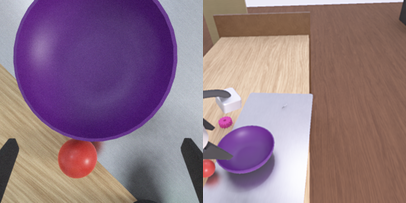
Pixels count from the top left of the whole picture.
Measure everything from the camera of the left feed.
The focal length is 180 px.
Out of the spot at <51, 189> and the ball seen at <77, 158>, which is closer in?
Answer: ball seen at <77, 158>
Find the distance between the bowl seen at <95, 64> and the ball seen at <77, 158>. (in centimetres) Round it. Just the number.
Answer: 10
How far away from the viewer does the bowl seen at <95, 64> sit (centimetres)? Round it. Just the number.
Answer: 20
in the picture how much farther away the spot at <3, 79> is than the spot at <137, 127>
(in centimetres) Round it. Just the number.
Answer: 6
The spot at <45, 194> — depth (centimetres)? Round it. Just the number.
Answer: 23
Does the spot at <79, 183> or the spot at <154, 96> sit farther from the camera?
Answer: spot at <79, 183>
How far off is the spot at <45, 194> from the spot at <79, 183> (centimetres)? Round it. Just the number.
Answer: 5
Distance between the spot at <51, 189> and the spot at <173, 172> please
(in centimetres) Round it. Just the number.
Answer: 15
